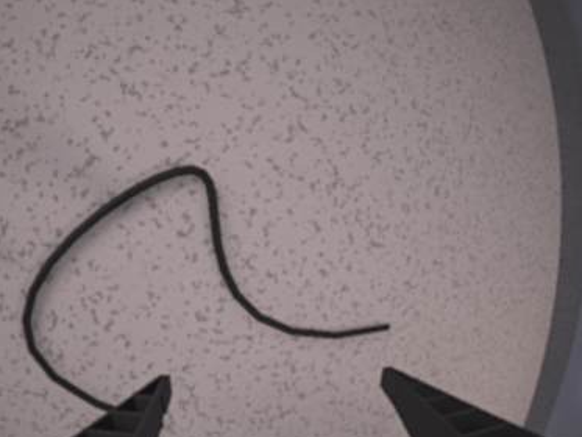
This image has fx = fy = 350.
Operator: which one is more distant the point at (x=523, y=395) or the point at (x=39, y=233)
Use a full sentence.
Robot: Comparing how far the point at (x=523, y=395) and the point at (x=39, y=233) are from the camera, the farther is the point at (x=523, y=395).
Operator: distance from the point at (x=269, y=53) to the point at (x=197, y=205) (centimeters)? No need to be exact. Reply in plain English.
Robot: Straight-line distance, the point at (x=269, y=53) to the point at (x=197, y=205): 12 centimeters.
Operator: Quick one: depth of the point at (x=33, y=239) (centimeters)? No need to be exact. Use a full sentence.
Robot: The estimated depth of the point at (x=33, y=239) from the camera is 17 centimeters.
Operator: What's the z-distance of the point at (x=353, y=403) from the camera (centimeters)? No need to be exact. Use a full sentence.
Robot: The estimated depth of the point at (x=353, y=403) from the camera is 30 centimeters.
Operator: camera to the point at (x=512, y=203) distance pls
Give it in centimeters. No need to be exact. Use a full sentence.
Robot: In this image, the depth of the point at (x=512, y=203) is roughly 40 centimeters.
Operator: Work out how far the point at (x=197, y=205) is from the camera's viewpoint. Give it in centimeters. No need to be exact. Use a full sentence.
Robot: In camera coordinates, the point at (x=197, y=205) has a depth of 21 centimeters.
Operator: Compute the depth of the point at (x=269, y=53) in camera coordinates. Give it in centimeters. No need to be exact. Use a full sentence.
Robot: The estimated depth of the point at (x=269, y=53) from the camera is 23 centimeters.
